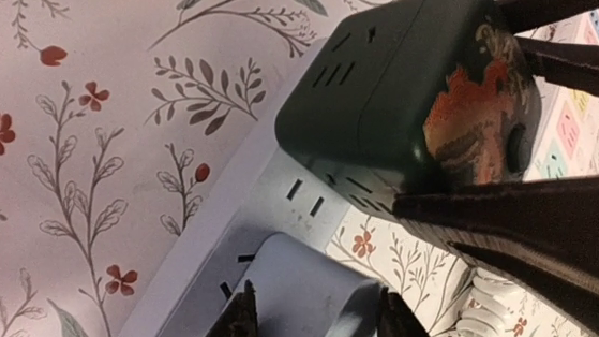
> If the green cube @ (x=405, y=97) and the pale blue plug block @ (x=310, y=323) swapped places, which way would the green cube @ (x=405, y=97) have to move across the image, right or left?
left
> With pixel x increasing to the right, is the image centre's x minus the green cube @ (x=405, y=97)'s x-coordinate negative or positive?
negative
